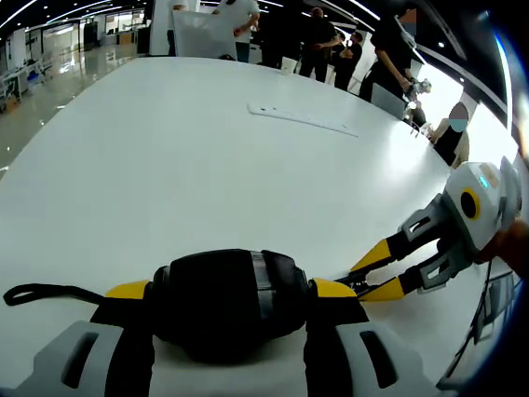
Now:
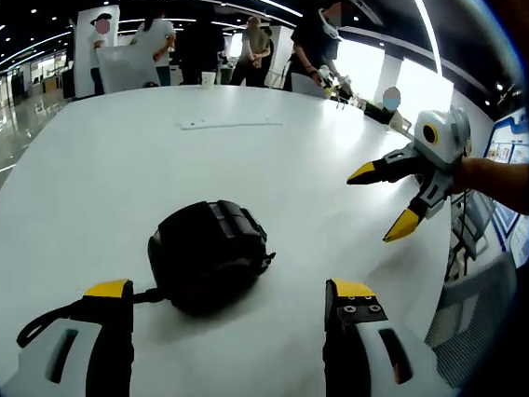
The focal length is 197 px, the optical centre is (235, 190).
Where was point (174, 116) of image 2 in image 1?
[245, 96]
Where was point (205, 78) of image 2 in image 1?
[285, 64]
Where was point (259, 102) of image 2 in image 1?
[334, 104]
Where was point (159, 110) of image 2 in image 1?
[230, 86]
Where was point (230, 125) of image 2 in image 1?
[303, 122]
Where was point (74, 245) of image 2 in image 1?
[90, 218]
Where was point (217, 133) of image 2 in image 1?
[287, 128]
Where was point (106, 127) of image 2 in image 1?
[168, 91]
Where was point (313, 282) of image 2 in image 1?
hidden
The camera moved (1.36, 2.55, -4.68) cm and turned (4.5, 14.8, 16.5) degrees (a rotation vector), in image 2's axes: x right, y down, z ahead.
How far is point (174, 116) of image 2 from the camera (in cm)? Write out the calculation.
Match in image 1: (245, 96)
Lens distortion: too large to triangulate
Estimated depth ≈ 51.5 cm
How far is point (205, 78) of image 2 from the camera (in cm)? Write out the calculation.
Match in image 1: (285, 64)
Lens distortion: too large to triangulate
Estimated depth ≈ 82.0 cm
